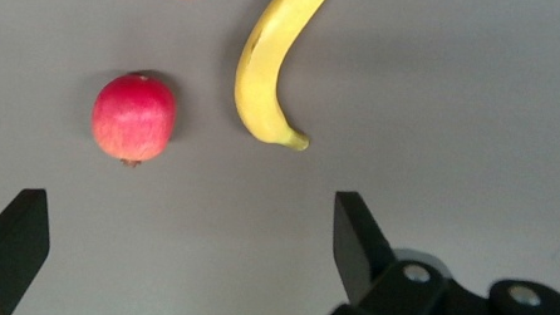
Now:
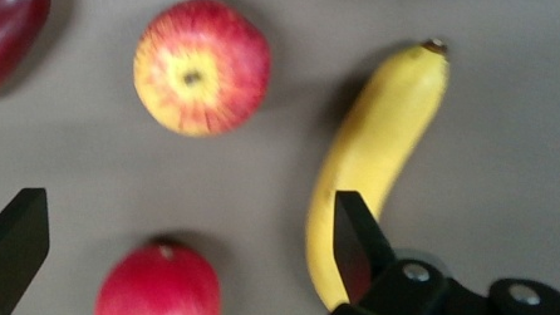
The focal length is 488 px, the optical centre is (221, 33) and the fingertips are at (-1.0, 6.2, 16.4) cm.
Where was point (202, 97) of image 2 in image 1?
out of view
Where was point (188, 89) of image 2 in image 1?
out of view
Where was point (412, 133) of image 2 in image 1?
[309, 11]
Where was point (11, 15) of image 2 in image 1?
out of view
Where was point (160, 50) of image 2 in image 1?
out of view
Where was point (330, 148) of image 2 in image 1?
[259, 18]
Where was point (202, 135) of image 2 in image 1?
out of view
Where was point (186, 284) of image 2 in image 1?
[157, 94]
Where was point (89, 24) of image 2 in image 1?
out of view
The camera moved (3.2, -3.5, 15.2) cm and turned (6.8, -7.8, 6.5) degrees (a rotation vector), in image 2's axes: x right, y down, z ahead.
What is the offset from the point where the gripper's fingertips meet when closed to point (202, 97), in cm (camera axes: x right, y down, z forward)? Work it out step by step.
Same point in image 1: out of view, so can't triangulate
Estimated depth ≈ 24.8 cm
Right of the camera = (x − centre x) × depth / focal length = (202 − 221) × 24.8 / 488 = -1.0 cm
Down from the camera = (y − centre y) × depth / focal length = (97 − 33) × 24.8 / 488 = 3.3 cm
From the fingertips = (right, down, depth) − fingertips = (-1.0, 3.3, 24.8) − (-1.0, 6.2, 16.4) = (0.0, -2.9, 8.4) cm
Between the fingers? no
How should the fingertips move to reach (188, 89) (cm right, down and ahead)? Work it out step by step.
Same point in image 1: out of view, so can't triangulate
Estimated depth ≈ 24.8 cm
Right of the camera = (x − centre x) × depth / focal length = (188 − 221) × 24.8 / 488 = -1.7 cm
Down from the camera = (y − centre y) × depth / focal length = (89 − 33) × 24.8 / 488 = 2.8 cm
From the fingertips = (right, down, depth) − fingertips = (-1.7, 2.8, 24.8) − (-1.0, 6.2, 16.4) = (-0.7, -3.4, 8.4) cm
Between the fingers? no
